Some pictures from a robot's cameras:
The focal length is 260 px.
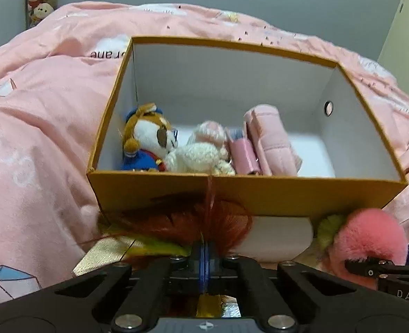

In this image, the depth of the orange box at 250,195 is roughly 8.1 in.
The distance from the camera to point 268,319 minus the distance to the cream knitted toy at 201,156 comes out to -7.1 in.
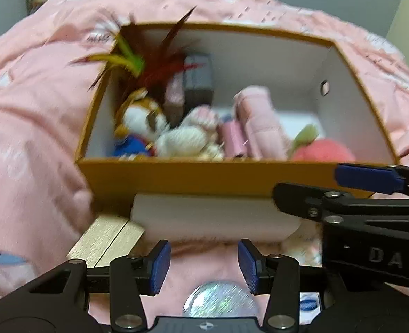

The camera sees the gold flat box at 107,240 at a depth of 7.8 in.
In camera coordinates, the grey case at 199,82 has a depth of 11.5 in.
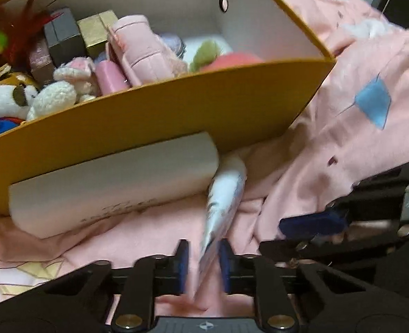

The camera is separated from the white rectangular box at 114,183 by 6.7 in.
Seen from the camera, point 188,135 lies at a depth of 7.5 in.
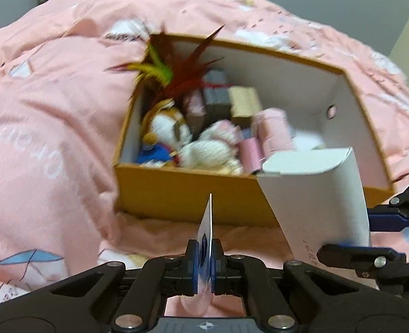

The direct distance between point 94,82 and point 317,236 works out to 11.4 in.
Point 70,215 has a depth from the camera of 7.7 in.
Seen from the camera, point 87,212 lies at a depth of 9.1 in.
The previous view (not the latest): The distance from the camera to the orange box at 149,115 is 6.0 in.
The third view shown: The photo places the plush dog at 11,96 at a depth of 6.9 in.
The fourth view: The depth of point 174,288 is 3.5 in.
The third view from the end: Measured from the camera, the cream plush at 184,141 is 9.4 in away.
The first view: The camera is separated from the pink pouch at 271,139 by 10.0 in.
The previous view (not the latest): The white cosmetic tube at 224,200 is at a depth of 7.3 in.
